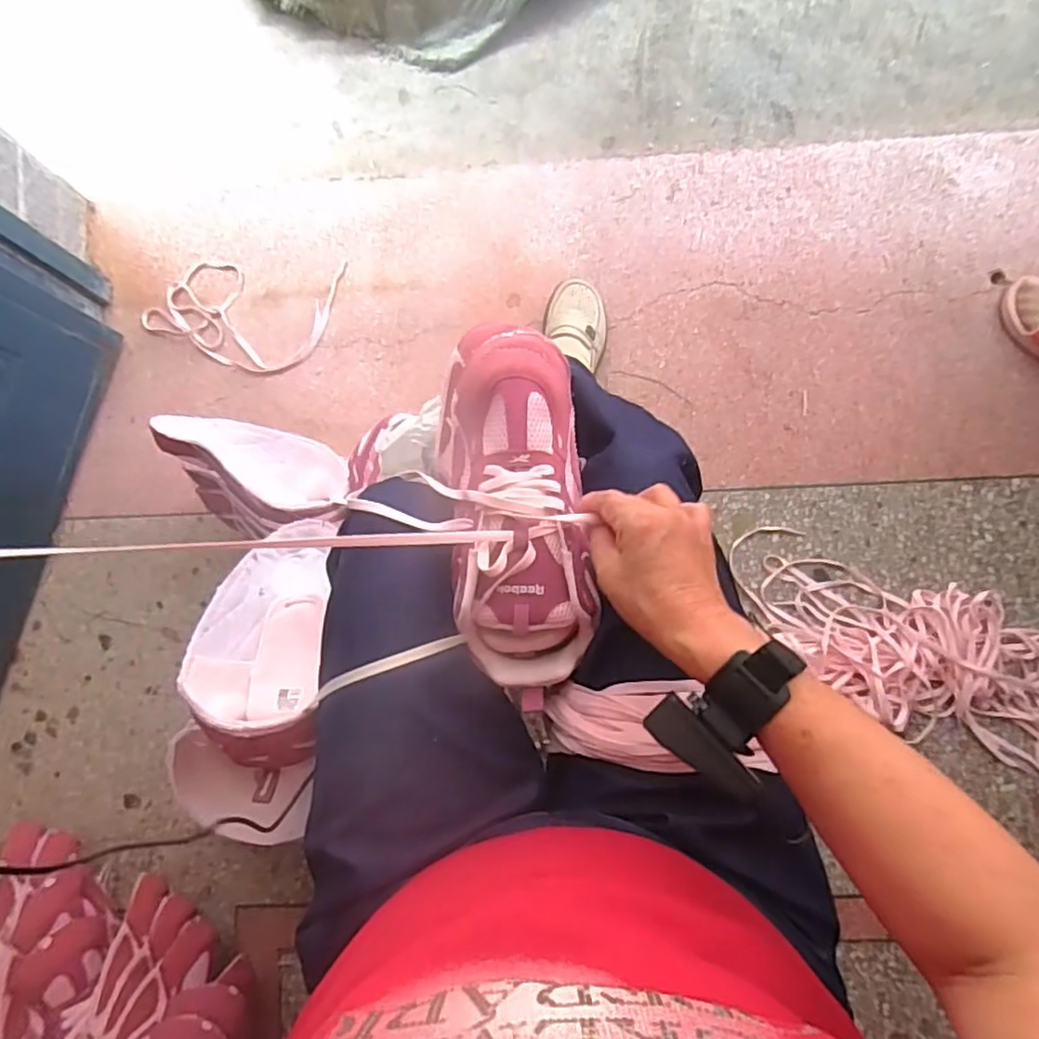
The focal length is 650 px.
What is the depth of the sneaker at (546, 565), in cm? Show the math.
Edges: (490, 328), (539, 708)
Actual size across the line of sight ≈ 30.2 cm
Size in the image = sqrt((539 - 490)^2 + (708 - 328)^2) = 383 px
Distance = focal length * actual size / size in the image = 650 * 30.2 / 383 = 51.3 cm
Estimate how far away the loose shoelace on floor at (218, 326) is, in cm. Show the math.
Edges: (140, 317), (331, 316)
Actual size across the line of sight ≈ 27.7 cm
Size in the image = sqrt((331 - 140)^2 + (317 - 316)^2) = 191 px
Distance = focal length * actual size / size in the image = 650 * 27.7 / 191 = 94.3 cm
